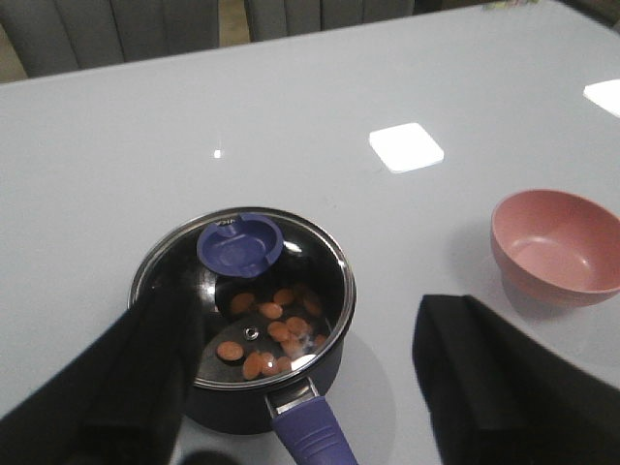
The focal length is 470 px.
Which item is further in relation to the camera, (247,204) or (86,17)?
(86,17)

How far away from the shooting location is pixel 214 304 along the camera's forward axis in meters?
0.44

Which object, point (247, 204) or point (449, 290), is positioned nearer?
point (449, 290)

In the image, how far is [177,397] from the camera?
0.289ft

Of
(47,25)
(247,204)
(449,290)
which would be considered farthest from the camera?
(47,25)

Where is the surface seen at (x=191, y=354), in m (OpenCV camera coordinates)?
(-0.025, 0.029, 0.098)

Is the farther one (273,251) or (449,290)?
(449,290)

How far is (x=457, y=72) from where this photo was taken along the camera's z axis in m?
0.79

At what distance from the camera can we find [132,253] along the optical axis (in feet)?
1.66

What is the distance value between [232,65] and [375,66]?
238mm

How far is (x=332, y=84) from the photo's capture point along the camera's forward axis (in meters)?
0.76

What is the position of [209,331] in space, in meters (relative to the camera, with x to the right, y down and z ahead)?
(-0.091, 0.108, 0.427)

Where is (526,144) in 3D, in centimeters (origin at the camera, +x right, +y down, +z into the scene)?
(29.4, -9.0, 65.2)

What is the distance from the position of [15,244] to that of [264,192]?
274mm

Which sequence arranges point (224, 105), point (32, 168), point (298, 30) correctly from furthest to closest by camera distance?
point (298, 30) > point (224, 105) > point (32, 168)

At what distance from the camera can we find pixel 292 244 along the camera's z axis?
1.339 ft

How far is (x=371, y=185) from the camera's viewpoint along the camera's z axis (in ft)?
1.93

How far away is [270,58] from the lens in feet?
2.67

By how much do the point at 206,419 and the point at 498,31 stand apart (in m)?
0.84

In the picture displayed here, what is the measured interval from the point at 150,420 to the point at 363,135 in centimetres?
61.3

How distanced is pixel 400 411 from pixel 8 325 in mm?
363

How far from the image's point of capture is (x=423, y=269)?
489mm

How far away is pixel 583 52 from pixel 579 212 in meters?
0.50
